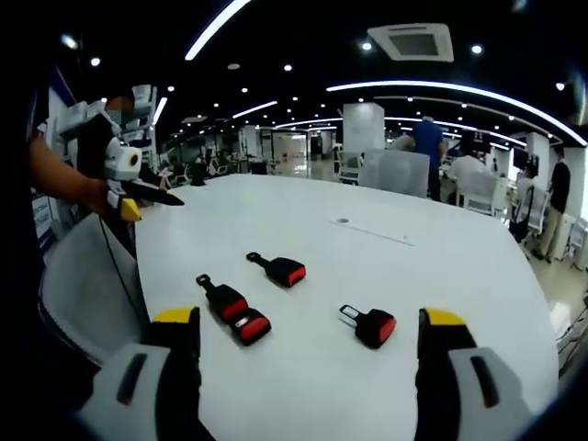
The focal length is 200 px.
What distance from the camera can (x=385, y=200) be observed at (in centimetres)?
87.7

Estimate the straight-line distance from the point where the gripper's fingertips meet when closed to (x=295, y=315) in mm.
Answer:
180

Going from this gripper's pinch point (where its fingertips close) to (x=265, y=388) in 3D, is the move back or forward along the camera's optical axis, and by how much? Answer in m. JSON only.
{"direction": "forward", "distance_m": 0.042}

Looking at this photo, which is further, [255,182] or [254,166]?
[254,166]

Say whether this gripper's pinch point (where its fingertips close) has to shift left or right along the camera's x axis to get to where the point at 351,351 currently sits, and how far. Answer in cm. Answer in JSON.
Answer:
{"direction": "right", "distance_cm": 6.4}

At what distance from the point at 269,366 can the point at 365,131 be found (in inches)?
228.84

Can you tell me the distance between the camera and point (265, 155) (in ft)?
20.778

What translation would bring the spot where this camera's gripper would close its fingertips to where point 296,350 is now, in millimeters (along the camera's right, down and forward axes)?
(-10, 108, 97)

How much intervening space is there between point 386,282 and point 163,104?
222.62 inches

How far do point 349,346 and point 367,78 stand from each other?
4.980m

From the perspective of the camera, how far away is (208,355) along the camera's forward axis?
20.3cm

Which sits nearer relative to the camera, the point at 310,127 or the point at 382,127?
the point at 382,127

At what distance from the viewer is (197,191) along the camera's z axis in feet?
4.047

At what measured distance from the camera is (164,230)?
2.004 feet

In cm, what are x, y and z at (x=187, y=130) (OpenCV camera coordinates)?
(-393.6, -330.5, 531.3)

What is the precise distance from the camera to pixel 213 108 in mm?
5014

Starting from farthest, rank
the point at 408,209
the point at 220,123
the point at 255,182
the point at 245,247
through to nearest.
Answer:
the point at 220,123, the point at 255,182, the point at 408,209, the point at 245,247

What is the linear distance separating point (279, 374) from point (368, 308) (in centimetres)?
17.8

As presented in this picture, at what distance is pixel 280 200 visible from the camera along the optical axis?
897 millimetres

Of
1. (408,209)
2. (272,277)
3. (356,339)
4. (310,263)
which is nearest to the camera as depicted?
(356,339)

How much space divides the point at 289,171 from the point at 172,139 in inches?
171.62

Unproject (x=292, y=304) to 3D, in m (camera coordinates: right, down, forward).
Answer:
(-0.014, 0.134, 0.307)

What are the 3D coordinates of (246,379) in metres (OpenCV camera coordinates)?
(-0.067, 0.192, 0.176)

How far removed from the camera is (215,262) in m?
0.425

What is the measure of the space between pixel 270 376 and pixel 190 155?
704.5cm

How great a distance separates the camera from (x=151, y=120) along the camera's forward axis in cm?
166.9

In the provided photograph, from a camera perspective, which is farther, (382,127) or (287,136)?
(287,136)
